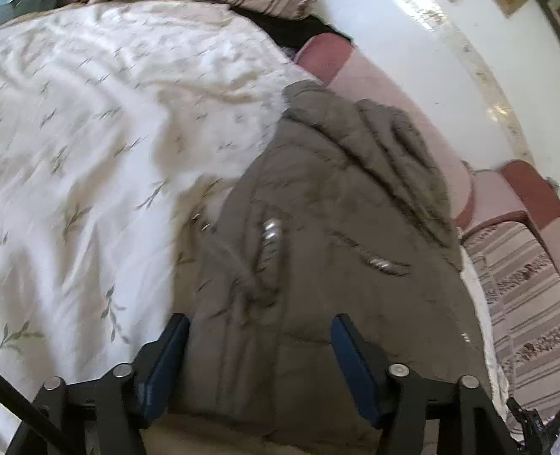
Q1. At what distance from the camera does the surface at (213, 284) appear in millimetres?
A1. 118 mm.

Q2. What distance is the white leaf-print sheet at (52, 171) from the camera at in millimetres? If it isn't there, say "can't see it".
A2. 108 mm.

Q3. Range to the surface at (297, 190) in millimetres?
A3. 208 mm.

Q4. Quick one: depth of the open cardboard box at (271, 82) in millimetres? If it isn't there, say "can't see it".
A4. can't see it

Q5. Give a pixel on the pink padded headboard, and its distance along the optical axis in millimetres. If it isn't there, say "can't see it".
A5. (390, 86), 610 mm

